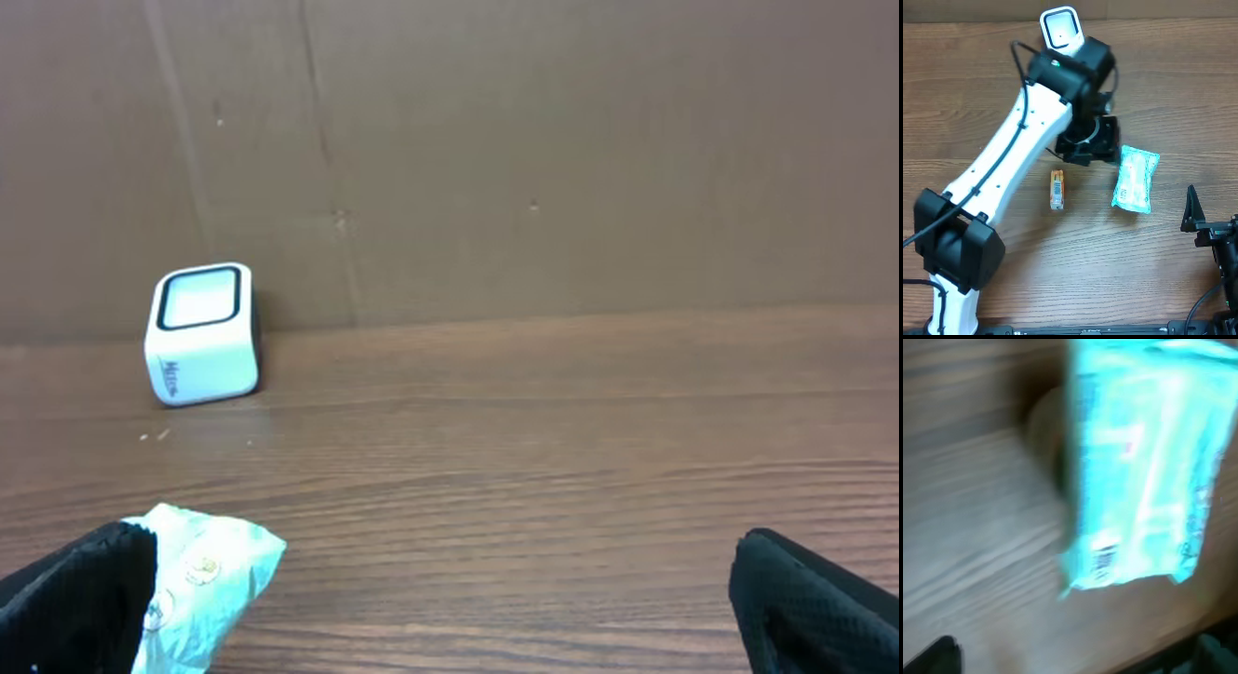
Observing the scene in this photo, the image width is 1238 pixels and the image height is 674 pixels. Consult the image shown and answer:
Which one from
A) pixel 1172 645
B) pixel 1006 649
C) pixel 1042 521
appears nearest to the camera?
pixel 1042 521

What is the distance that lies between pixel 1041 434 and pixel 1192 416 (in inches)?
4.12

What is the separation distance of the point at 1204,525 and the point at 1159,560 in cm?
18.1

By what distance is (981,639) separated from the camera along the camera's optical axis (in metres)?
0.307

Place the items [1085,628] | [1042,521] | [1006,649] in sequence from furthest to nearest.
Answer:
[1085,628] > [1006,649] > [1042,521]

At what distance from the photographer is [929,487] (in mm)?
238

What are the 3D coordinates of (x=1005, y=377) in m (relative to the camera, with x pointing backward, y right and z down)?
(-0.226, -0.038, -0.075)

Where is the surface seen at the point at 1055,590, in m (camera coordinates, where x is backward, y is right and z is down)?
(-0.314, -0.012, 0.070)

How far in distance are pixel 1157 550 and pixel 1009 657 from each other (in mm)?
207

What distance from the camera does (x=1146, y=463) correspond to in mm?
155

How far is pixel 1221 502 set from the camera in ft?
1.117

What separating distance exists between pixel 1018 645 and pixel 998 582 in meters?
0.072

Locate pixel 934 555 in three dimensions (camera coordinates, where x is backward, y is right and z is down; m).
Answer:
(-0.259, -0.093, 0.033)

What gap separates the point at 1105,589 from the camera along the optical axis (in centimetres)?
33.4

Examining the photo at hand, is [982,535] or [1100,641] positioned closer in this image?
[982,535]

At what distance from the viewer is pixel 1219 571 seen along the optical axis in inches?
15.12

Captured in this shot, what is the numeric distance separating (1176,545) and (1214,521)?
185 mm

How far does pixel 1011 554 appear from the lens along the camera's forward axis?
0.282 m

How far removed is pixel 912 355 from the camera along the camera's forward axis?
0.671ft

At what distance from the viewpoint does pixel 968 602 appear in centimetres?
28.7

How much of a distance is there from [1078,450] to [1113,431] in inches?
0.60

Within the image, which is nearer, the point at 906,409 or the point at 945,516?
the point at 906,409

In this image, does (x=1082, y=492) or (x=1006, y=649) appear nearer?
(x=1082, y=492)
